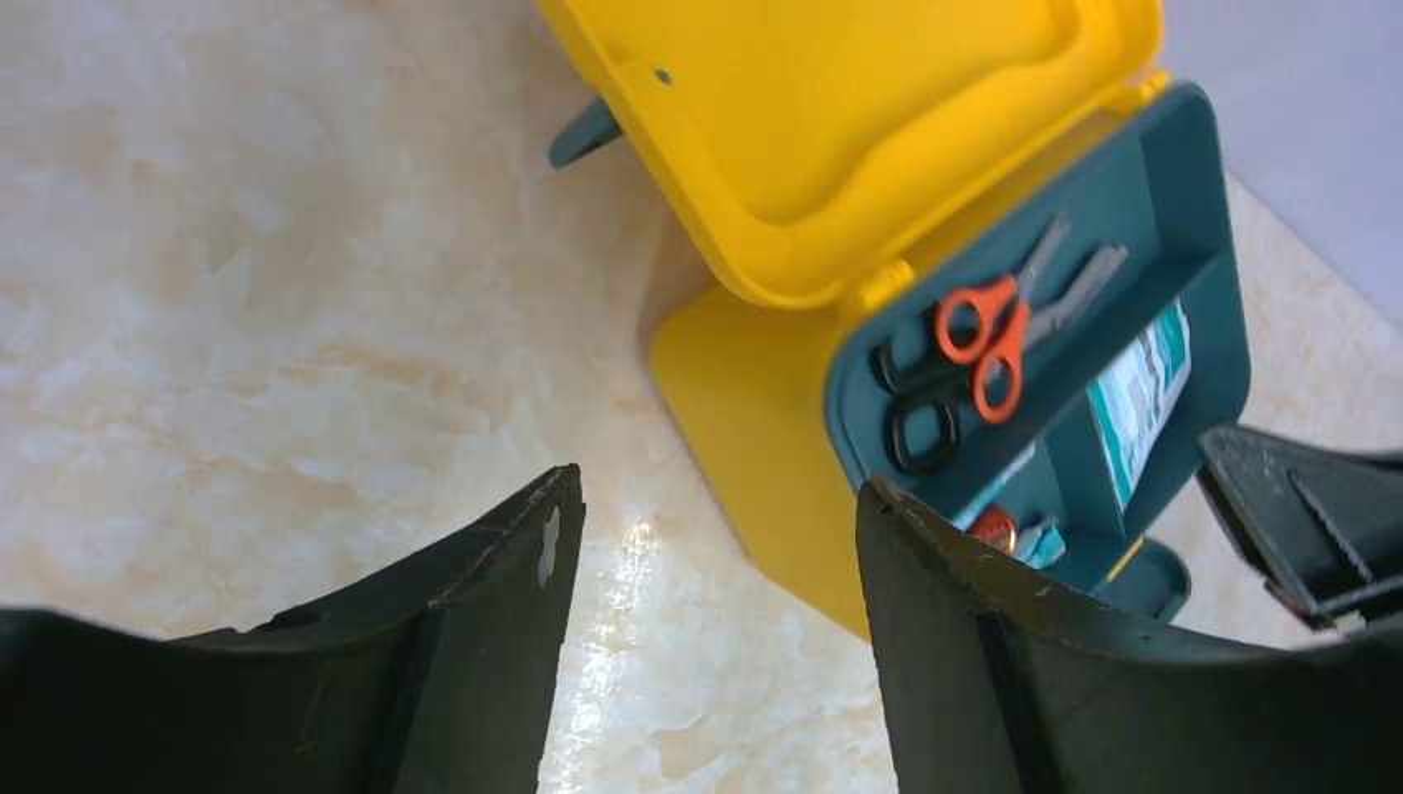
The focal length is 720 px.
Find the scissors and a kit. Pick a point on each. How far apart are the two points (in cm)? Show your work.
Scissors: pixel (991, 351), depth ≈ 25.3 cm
Kit: pixel (937, 166), depth ≈ 24.1 cm
Difference in the image plane ≈ 6.6 cm
Depth difference = 25.3 - 24.1 = 1.2 cm
Total distance = √(difference in the image plane² + depth difference²) = √(6.6² + 1.2²) = 6.7 cm
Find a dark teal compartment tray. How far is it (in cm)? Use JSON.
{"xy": [1142, 194], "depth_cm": 30.5}
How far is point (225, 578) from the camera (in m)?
0.250
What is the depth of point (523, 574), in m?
0.107
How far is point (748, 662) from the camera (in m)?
0.356
